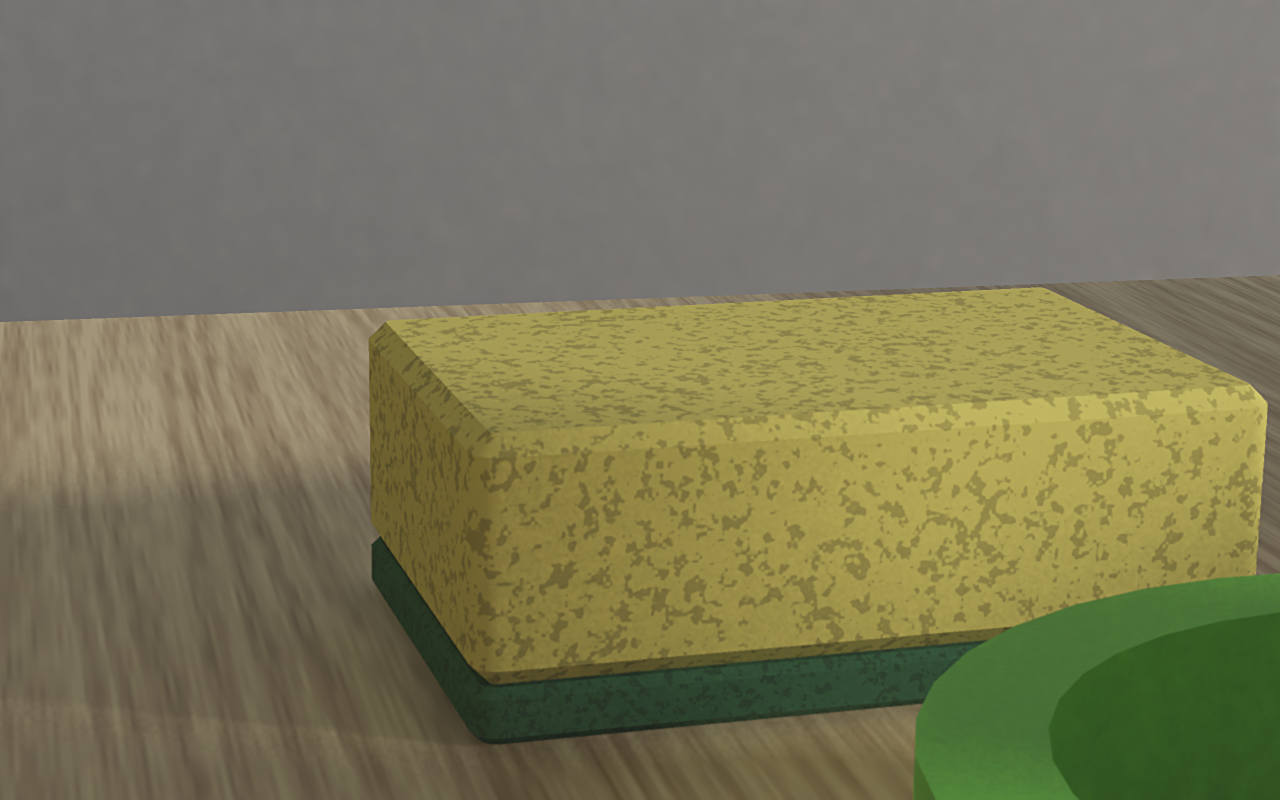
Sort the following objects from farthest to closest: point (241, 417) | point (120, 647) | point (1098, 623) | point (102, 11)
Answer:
point (102, 11)
point (241, 417)
point (120, 647)
point (1098, 623)

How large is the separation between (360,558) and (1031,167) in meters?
2.743

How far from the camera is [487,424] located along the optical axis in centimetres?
26.4

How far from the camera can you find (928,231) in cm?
306.7

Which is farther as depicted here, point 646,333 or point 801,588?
point 646,333

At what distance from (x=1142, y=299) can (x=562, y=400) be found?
23.0cm

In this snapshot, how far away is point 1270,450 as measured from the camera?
381 millimetres

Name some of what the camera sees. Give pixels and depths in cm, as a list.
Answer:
- sponge (781, 497): 26.9 cm

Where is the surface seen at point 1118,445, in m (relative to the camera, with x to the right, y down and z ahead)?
(0.049, 0.005, 0.278)

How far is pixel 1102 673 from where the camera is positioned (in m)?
0.222

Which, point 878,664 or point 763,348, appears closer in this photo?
point 878,664

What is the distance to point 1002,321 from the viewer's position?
313mm

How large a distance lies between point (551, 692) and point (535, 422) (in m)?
0.027

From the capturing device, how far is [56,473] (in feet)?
1.186

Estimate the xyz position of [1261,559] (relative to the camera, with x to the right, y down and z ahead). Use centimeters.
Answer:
(7.6, 2.0, 33.1)

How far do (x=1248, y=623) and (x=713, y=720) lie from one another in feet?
0.201

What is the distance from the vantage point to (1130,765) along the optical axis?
0.229 metres

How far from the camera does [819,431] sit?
26.9 centimetres
